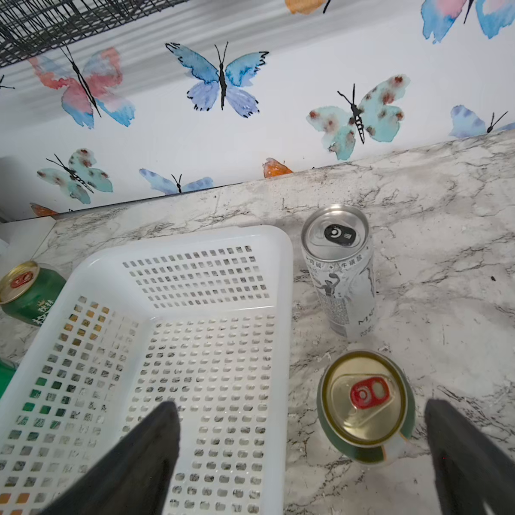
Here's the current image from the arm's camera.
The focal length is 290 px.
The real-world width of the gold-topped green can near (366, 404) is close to 6.0 cm.
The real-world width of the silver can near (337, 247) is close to 4.8 cm.
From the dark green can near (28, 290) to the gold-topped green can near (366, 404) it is 37.3 cm.
